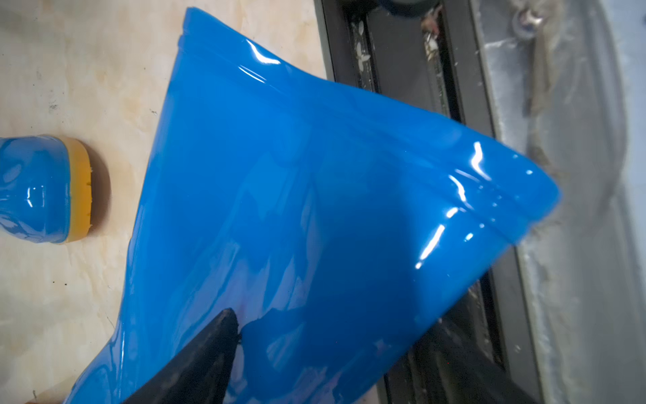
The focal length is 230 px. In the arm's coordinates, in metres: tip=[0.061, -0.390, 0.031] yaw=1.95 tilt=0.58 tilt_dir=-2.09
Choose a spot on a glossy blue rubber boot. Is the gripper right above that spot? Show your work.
Glossy blue rubber boot: at (328, 212)
Where the gripper would land: (339, 303)
Error right in the image ≈ -0.001 m
Error up in the image ≈ 0.043 m
Image right, in the arm's axes = (cos(yaw), sin(yaw)) = (cos(1.95), sin(1.95)) = (-0.370, 0.929)
Image up, in the arm's axes = (-sin(yaw), cos(yaw)) = (-0.929, -0.370)
Move = error right × image right + error up × image up = -0.001 × (-0.370, 0.929) + 0.043 × (-0.929, -0.370) = (-0.040, -0.017) m
Goal = tip + move = (0.061, -0.390) + (-0.040, -0.017) = (0.021, -0.407) m
Length of the move = √((-0.040)² + (-0.017)²) = 0.043 m
Lined up (within 0.02 m)? 0.043 ≥ 0.02, so no
